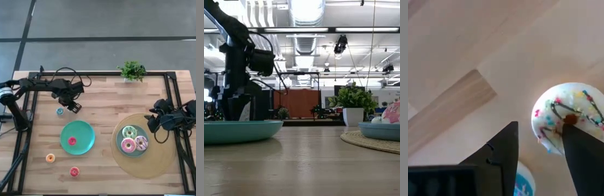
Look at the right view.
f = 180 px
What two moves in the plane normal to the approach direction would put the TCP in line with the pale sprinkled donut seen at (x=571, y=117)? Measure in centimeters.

1.8 cm to the right and 0.7 cm up, then it's aligned.

